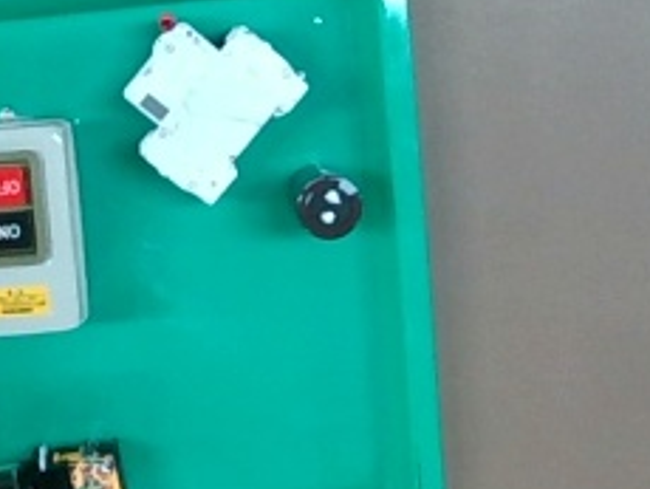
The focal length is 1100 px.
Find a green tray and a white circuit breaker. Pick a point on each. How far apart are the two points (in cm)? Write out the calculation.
Green tray: at (258, 363), depth ≈ 56.8 cm
White circuit breaker: at (7, 171), depth ≈ 49.9 cm
Gap across the image ≈ 15.2 cm
Depth gap = 56.8 - 49.9 = 6.9 cm
Distance = sqrt(gap across the image^2 + depth gap^2) = sqrt(15.2^2 + 6.9^2) = 16.7 cm
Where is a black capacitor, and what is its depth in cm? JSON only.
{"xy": [326, 202], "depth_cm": 50.5}
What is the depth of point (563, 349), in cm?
57.1
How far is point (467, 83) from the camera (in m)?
0.548
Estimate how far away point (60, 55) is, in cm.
54.1
